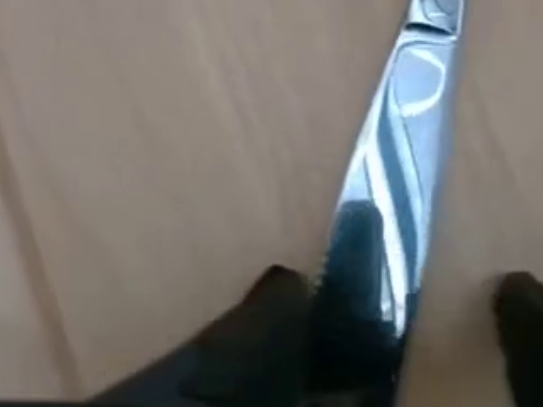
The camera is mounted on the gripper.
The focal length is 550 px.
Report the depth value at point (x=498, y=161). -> 3.0 in
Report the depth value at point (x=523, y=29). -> 3.0 in
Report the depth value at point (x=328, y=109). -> 3.1 in
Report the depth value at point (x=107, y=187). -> 3.2 in
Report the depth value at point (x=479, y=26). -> 3.1 in
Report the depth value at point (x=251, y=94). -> 3.1 in
